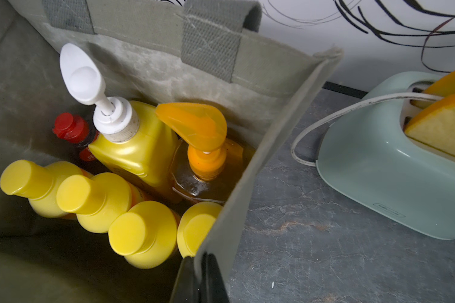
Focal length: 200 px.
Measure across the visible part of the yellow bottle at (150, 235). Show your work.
Real size ~ 5.0 cm
Edges: (122, 214), (172, 253)
Apparent size = sqrt((172 - 122)**2 + (253 - 214)**2) = 63 px
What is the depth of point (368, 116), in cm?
25.1
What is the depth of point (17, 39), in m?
0.17
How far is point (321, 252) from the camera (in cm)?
33.7
